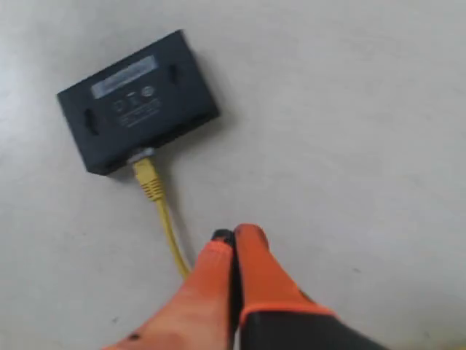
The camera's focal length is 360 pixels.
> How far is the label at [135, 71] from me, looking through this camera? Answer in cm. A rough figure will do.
Roughly 21 centimetres from the viewpoint.
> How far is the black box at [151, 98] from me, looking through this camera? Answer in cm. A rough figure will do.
Roughly 21 centimetres from the viewpoint.
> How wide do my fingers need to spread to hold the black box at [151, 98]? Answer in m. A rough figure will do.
About 0.05 metres, judging by the image.
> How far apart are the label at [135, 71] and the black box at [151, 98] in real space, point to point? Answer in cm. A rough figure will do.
2 centimetres
